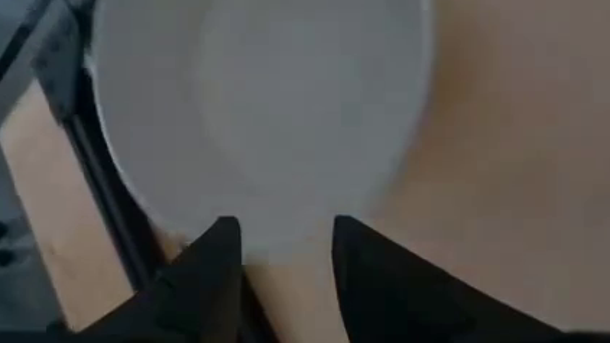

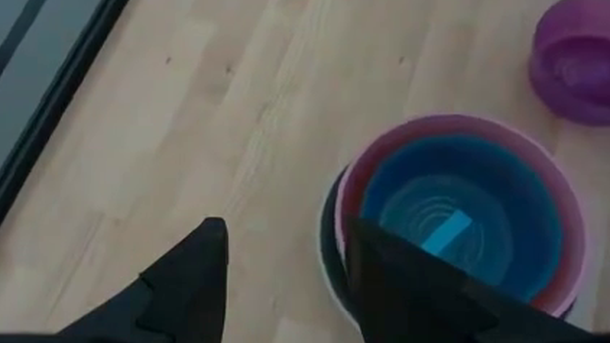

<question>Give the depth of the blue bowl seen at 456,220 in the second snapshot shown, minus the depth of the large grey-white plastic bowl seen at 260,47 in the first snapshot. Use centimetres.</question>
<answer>8.0</answer>
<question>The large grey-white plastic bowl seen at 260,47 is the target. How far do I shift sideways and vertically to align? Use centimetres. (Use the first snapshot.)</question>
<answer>left 0.4; up 2.5</answer>
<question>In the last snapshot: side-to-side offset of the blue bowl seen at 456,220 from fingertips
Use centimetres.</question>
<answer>right 14.0</answer>
